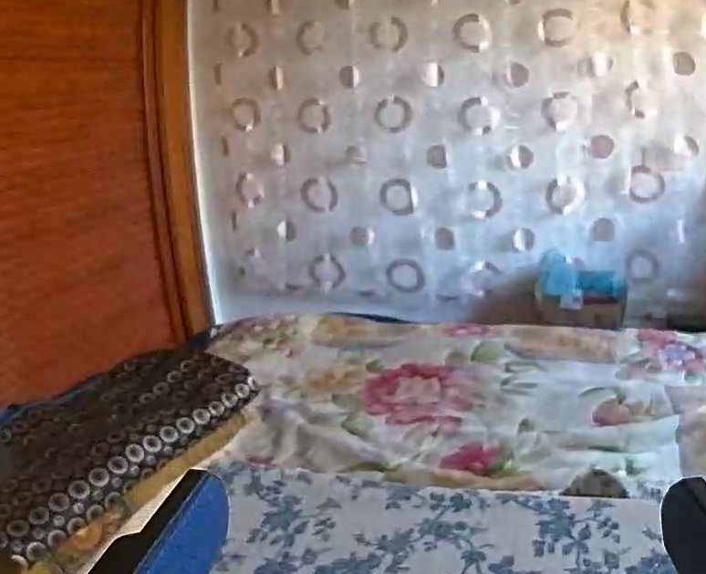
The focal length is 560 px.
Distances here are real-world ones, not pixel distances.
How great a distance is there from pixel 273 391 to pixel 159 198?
0.55m

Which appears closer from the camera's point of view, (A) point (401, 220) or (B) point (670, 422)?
(B) point (670, 422)

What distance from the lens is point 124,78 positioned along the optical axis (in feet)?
3.84

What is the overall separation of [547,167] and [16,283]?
169.0 centimetres

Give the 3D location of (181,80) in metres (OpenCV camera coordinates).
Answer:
(-0.729, -0.842, 2.133)

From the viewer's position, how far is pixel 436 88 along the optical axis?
1.92 m

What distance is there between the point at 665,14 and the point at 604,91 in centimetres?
38.0

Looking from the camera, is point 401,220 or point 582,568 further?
point 401,220

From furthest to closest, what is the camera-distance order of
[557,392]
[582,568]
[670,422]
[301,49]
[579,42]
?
[301,49] → [579,42] → [557,392] → [670,422] → [582,568]

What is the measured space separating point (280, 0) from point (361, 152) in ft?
2.32

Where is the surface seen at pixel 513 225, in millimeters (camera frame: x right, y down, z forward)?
(582, -227, 1982)

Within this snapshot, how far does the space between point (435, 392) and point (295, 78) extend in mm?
1424

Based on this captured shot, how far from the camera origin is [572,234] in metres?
1.92

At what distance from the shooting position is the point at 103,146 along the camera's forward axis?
1135 millimetres

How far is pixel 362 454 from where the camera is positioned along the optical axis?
93.7cm

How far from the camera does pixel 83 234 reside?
109.4 centimetres

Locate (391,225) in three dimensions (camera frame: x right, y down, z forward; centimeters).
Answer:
(14.4, -23.1, 211.3)

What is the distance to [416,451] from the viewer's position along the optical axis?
0.95 metres

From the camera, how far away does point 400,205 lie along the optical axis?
208.2 cm

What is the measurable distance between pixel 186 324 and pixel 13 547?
117.8 centimetres

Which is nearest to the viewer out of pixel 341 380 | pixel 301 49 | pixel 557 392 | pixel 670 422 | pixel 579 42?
pixel 670 422

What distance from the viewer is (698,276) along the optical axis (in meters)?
1.78
